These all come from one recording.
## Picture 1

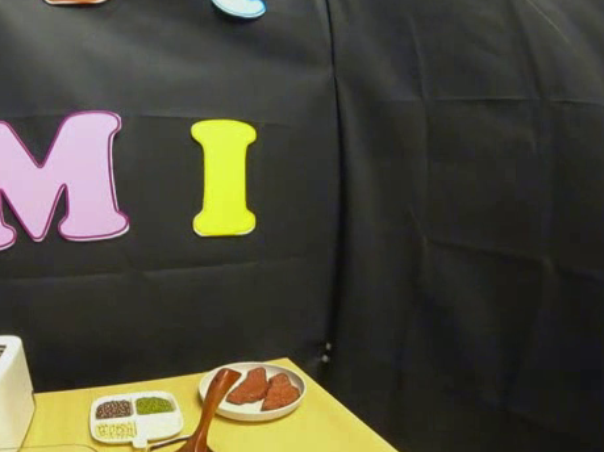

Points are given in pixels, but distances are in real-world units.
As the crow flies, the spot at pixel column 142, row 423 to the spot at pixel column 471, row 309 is 76.0 centimeters.
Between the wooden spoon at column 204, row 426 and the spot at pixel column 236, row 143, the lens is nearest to the wooden spoon at column 204, row 426.
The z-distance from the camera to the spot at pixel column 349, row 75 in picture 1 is 115.1 centimeters.
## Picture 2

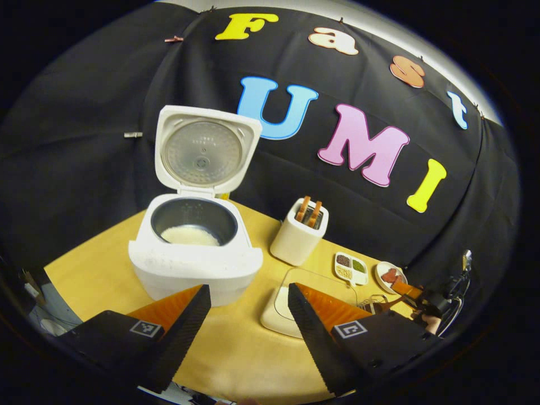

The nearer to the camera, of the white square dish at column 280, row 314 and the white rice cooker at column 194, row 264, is the white rice cooker.
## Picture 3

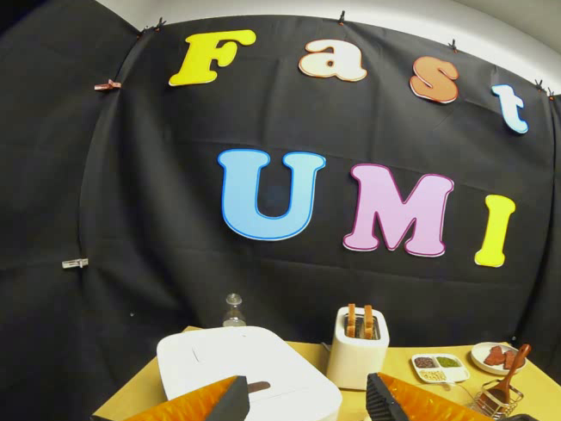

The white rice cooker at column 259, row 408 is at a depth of 23.6 centimeters.
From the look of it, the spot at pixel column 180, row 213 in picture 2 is 44.7 centimeters from the camera.
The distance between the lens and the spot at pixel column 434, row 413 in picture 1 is 93.9 centimeters.
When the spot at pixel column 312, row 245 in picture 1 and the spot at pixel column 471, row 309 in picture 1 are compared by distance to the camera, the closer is the spot at pixel column 471, row 309 in picture 1.
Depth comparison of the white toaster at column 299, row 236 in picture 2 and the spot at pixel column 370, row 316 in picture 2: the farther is the white toaster at column 299, row 236 in picture 2.
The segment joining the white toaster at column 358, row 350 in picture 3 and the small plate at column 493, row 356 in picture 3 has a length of 49.6 centimeters.
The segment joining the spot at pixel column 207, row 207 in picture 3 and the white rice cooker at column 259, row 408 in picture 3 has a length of 68.3 centimeters.
